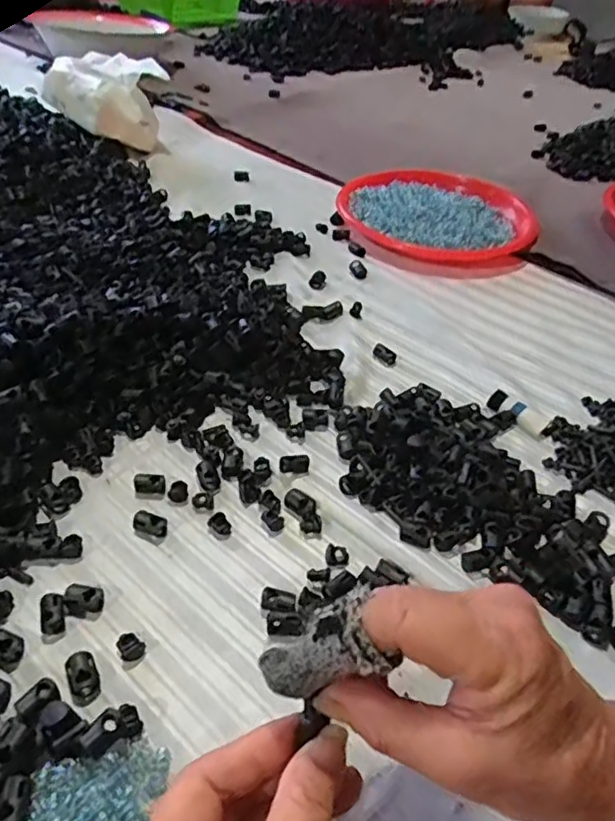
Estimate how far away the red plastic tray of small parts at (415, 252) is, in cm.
70.0
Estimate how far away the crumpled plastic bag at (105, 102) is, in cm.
81.7
